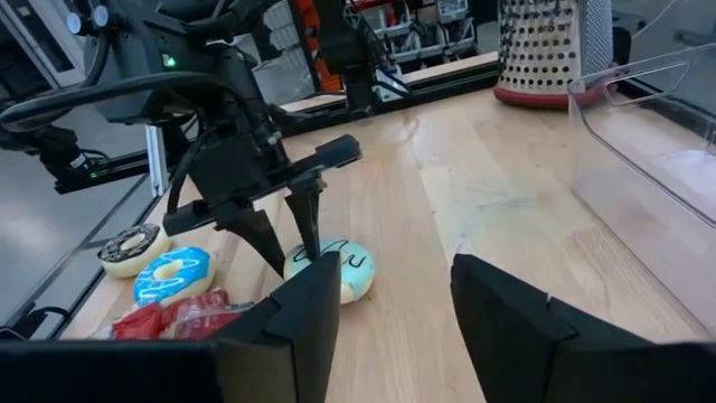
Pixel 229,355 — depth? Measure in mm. 37 mm from the camera.
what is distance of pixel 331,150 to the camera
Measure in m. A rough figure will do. Approximately 0.29 m.
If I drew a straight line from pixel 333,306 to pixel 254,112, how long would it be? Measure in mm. I get 237 mm.
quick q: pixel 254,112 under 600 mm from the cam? Yes.
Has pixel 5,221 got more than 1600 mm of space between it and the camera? Yes.
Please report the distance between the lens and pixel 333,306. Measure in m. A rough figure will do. Around 0.09 m.
